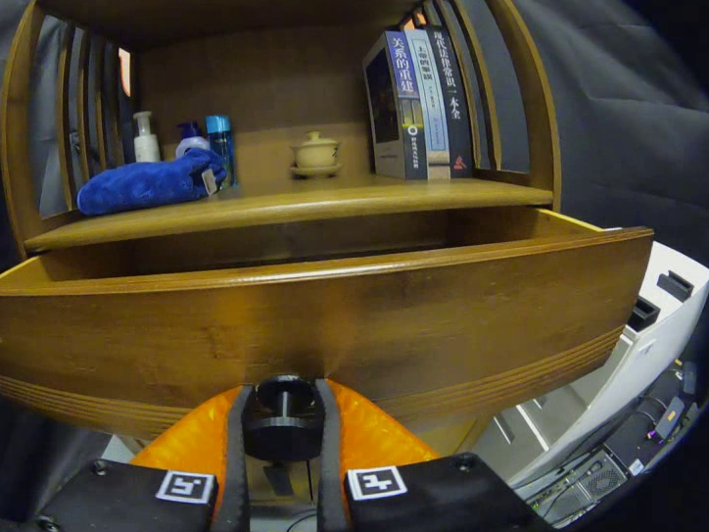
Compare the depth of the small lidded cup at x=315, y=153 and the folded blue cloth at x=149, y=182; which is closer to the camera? folded blue cloth
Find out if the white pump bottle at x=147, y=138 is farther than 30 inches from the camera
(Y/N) N
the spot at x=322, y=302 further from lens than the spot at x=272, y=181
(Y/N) N
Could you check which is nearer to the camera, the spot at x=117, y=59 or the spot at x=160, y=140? spot at x=117, y=59
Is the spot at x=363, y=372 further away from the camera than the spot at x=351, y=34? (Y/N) N
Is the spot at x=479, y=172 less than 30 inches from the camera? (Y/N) Y
